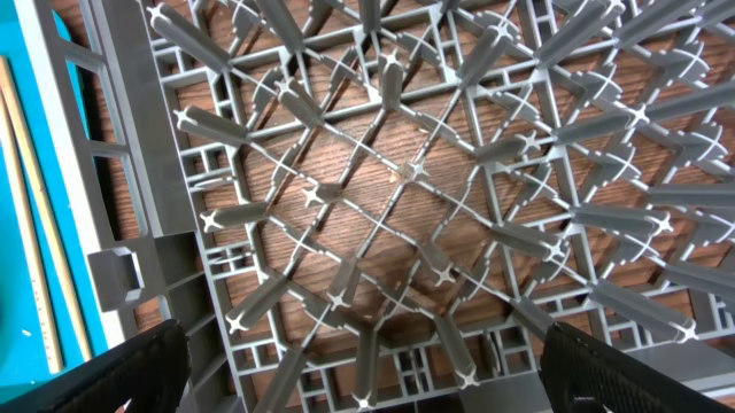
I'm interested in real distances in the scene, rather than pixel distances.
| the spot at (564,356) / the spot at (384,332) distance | 19.5 cm |
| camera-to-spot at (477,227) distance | 26.4 cm |
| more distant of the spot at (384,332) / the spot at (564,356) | the spot at (384,332) |
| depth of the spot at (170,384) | 8.7 cm |
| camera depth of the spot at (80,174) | 17.6 cm |
